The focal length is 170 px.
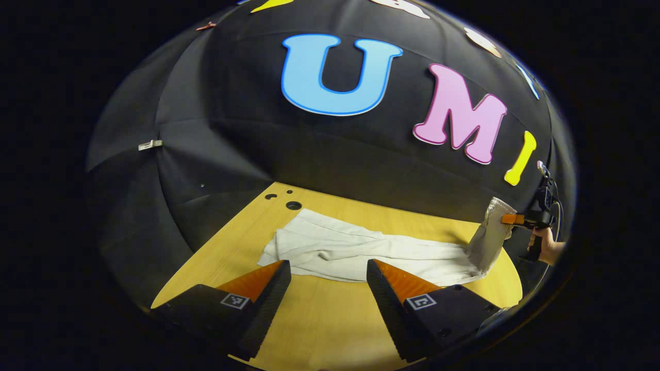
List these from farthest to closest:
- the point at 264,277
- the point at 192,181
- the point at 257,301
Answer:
the point at 192,181 > the point at 264,277 > the point at 257,301

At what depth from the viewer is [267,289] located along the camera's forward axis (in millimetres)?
89

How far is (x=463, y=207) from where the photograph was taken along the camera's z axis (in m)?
0.529

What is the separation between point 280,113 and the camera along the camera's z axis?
42.4cm

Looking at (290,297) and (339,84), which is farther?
(339,84)

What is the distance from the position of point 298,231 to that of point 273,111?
40.2 cm

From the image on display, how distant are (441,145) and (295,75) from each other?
1.560 ft

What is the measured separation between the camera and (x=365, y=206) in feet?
1.970

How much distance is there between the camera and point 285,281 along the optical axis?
12.4 cm

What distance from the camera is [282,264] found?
0.134m

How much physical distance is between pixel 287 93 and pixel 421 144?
1.368 feet

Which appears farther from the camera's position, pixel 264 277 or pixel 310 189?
pixel 310 189

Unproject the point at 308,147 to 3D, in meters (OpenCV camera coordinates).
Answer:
(-0.068, -0.150, 0.496)

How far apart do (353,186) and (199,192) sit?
59.5cm

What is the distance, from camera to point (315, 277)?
0.315 m

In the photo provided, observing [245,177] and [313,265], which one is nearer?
[313,265]

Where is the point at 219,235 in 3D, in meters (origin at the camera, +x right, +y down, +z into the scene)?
(-0.302, 0.144, 0.364)

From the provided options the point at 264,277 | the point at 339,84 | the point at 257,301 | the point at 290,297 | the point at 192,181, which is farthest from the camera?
the point at 192,181

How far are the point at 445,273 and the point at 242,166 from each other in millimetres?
781

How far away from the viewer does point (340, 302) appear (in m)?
0.262

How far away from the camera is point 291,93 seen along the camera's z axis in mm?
373

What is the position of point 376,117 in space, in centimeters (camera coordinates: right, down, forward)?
(12.5, -22.2, 39.7)

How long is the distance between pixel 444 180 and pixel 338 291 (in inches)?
20.14
